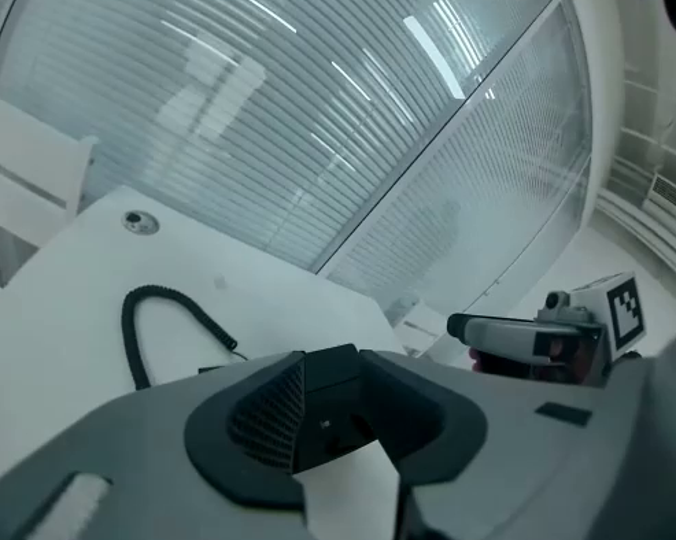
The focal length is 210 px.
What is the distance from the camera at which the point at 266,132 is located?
349mm

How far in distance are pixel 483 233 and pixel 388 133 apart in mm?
629

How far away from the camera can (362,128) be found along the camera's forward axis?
402 mm

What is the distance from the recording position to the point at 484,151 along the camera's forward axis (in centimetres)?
51.9

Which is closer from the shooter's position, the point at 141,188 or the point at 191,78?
the point at 191,78

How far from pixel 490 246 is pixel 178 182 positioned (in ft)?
3.820

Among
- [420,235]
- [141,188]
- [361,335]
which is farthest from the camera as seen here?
[420,235]

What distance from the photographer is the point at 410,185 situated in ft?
1.723

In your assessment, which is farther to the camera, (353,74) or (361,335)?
(361,335)

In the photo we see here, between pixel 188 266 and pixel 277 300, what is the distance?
175 mm

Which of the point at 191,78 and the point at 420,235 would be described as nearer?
the point at 191,78

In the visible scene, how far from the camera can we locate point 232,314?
29.5 centimetres

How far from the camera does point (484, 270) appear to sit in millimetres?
966

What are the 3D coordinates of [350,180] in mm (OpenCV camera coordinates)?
(31, -220, 478)

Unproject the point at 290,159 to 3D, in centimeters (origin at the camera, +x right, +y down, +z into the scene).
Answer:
(-10.3, -23.7, 40.1)

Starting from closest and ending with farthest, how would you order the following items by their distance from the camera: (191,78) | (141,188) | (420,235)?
(191,78) < (141,188) < (420,235)

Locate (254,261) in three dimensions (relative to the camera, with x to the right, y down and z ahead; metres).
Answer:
(-0.182, -0.018, 0.429)

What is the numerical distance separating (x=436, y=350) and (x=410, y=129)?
147.5 centimetres

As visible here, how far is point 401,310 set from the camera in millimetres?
876

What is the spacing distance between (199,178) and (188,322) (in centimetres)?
30.5

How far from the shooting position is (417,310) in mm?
876

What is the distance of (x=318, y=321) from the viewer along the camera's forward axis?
0.442 metres

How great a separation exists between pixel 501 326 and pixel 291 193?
0.454 meters
